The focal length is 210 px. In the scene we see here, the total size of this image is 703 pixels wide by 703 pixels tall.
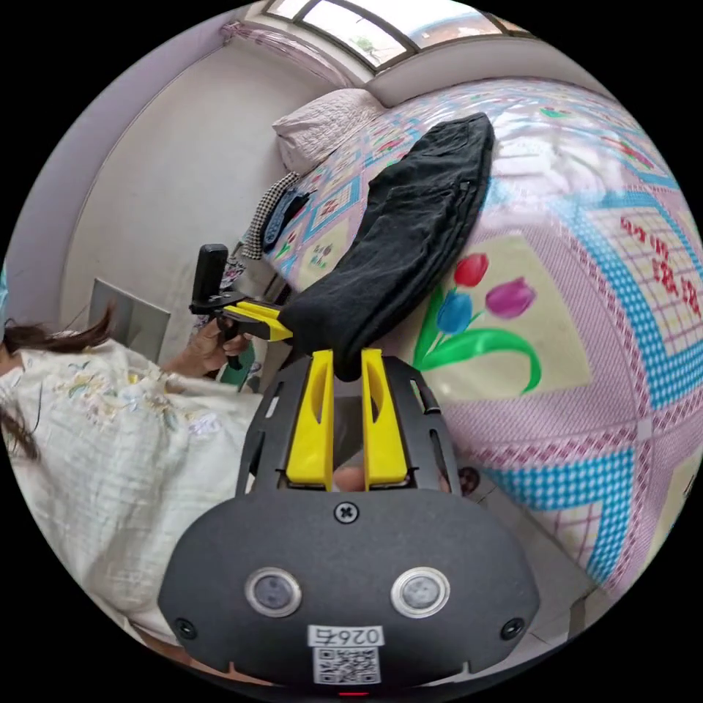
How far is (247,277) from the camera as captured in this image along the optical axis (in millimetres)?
1666

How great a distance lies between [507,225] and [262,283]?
6.461 ft

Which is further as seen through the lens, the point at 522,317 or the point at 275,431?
the point at 522,317

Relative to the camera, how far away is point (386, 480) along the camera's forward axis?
0.198 feet

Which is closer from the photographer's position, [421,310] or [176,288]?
[421,310]

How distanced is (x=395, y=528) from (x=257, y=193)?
6.452 ft

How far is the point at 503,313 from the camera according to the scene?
5.73 inches

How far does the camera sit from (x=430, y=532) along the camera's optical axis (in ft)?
0.129

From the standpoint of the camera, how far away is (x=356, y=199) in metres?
0.402

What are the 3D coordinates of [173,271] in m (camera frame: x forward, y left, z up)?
(1.278, 1.519, 0.735)

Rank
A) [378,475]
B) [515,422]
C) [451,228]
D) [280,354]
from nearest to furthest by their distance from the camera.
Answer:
[378,475] → [515,422] → [451,228] → [280,354]

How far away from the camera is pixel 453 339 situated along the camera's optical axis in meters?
0.174

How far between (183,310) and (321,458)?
2.178 m

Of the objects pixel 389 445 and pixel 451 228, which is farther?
pixel 451 228

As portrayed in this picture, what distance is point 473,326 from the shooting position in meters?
0.163

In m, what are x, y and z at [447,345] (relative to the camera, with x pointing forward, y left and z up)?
(0.177, -0.087, 0.011)

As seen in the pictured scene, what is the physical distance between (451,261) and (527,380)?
136mm

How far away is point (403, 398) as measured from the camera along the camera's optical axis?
0.086m

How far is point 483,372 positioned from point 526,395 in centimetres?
4.0

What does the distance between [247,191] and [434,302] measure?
72.70 inches

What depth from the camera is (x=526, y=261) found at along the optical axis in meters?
0.136

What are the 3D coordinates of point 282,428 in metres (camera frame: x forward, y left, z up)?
(0.074, 0.027, -0.027)

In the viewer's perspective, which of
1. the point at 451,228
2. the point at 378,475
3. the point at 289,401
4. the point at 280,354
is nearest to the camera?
the point at 378,475
